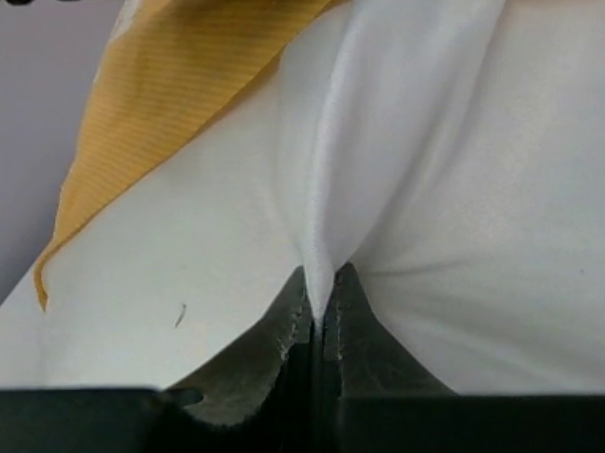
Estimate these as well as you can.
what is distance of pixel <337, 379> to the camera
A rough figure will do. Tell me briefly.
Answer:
3 in or so.
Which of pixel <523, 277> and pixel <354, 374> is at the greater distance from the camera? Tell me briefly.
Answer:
I think pixel <523, 277>.
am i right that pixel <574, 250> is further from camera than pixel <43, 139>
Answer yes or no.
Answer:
No
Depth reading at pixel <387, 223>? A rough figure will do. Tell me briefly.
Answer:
Pixel <387, 223> sits about 6 in away.
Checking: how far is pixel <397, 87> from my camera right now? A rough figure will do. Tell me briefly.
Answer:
About 6 in.
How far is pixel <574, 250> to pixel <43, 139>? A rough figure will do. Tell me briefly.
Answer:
That's roughly 25 in.
